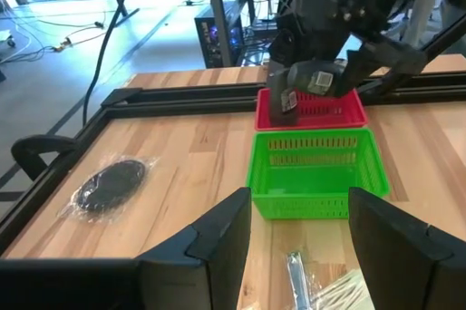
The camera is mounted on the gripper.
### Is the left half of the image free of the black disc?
no

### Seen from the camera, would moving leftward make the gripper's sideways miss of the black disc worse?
no

